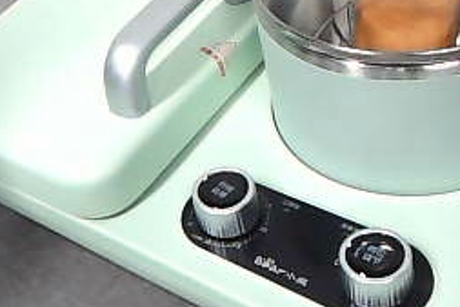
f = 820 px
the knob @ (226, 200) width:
3.3 cm
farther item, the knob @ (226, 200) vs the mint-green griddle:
the mint-green griddle
